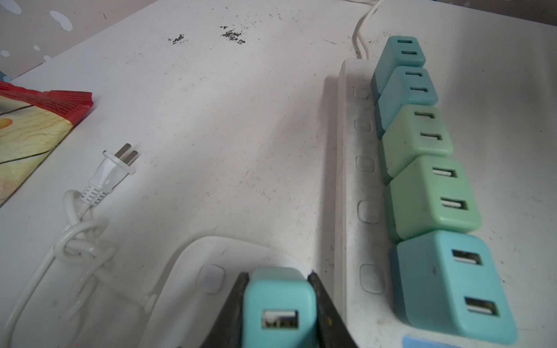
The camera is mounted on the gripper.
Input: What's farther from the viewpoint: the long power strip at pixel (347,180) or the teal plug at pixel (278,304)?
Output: long power strip
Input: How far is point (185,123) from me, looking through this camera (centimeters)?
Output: 23.6
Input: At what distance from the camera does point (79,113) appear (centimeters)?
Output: 23.1
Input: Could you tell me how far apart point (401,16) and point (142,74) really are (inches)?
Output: 17.3
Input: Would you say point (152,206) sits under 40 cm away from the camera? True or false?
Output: True.
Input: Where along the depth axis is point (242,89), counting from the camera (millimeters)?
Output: 263
